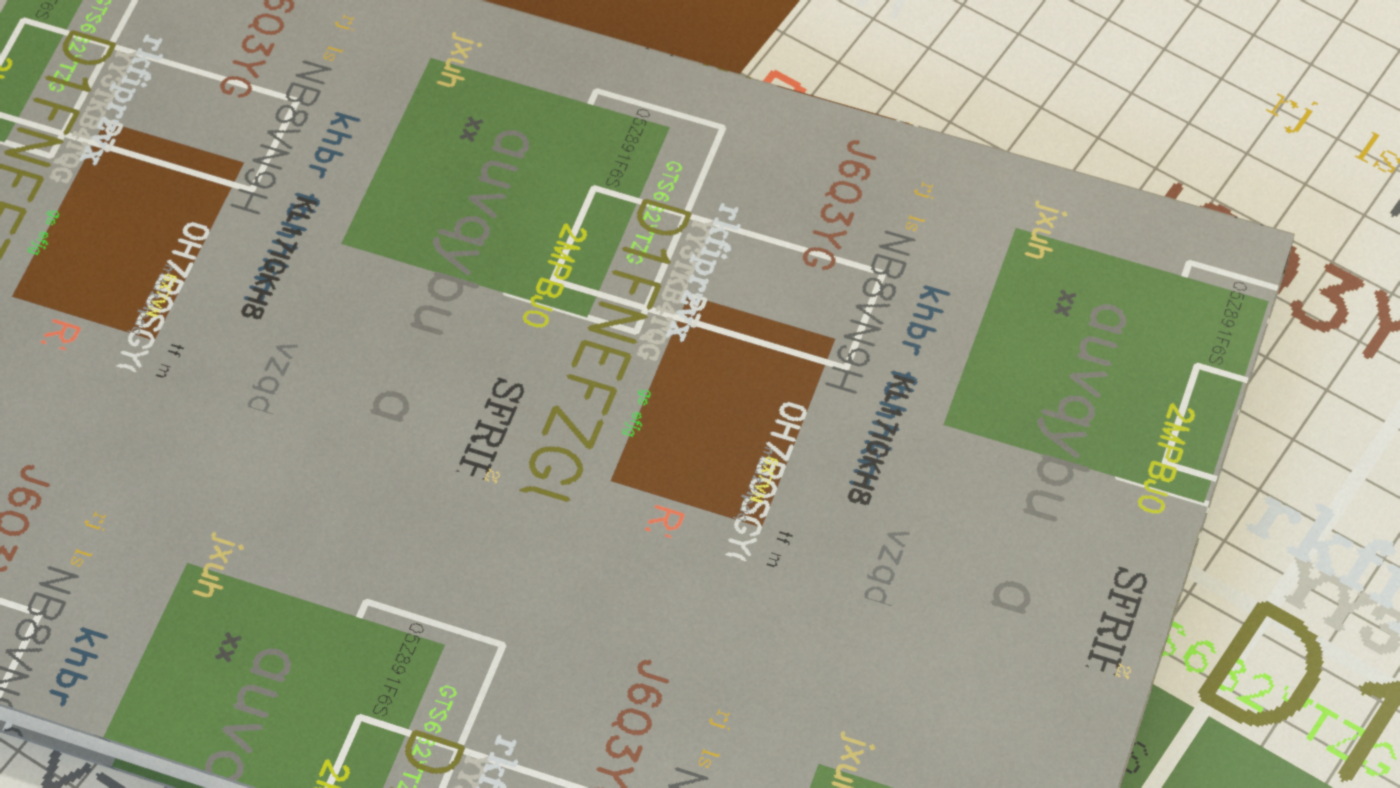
Give the depth of the surface at x=1087, y=766 relative to the camera. No need to be exact.
=> Roughly 55cm from the viewpoint.
The surface at x=748, y=686 is how far from the camera? No need to be exact.
=> Maybe 55cm.
How far does the camera sit from the surface at x=776, y=611? No need to be exact.
=> About 56cm.
Determine whether the surface at x=961, y=143 is located at a distance greater than 90cm from the camera.
=> nope
What's the distance to the surface at x=639, y=784 from the camera position? No need to be exact.
=> 54cm, roughly.
What depth does the camera see the surface at x=1209, y=475 at? No need to be exact.
=> Roughly 57cm from the viewpoint.
